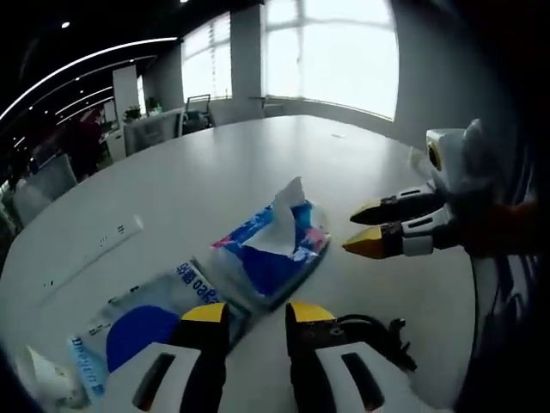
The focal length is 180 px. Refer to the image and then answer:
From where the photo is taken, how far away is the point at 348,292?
0.177 metres

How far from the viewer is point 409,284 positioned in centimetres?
17.1

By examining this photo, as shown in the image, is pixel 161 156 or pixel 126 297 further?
pixel 161 156

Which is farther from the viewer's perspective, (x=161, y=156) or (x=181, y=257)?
(x=161, y=156)

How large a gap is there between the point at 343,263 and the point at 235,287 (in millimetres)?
133

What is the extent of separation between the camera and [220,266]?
8.18 inches

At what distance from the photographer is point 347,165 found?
1.395 feet

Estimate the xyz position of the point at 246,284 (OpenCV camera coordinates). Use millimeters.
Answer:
(-23, 73, 187)

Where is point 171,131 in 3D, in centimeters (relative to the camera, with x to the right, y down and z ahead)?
(-59.7, -53.1, 92.8)

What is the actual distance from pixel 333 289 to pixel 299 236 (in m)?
0.080

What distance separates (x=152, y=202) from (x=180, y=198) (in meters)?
0.069

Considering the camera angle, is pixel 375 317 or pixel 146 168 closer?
pixel 375 317

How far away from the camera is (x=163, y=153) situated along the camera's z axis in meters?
0.568

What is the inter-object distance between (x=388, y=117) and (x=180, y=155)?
195.7 cm

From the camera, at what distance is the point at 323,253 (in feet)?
0.731

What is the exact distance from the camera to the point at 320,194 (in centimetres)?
32.2

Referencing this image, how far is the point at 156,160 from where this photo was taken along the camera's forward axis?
52.0cm

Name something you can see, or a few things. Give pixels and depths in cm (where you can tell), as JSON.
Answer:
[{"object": "blue soft tissue pack", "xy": [273, 252]}, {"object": "white table", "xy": [216, 163], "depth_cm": 44.3}, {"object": "flat socket panel", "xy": [112, 233], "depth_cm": 26.1}, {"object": "round blue lid", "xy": [141, 328], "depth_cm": 13.3}, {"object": "black looped strap", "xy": [378, 332], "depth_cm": 13.4}]
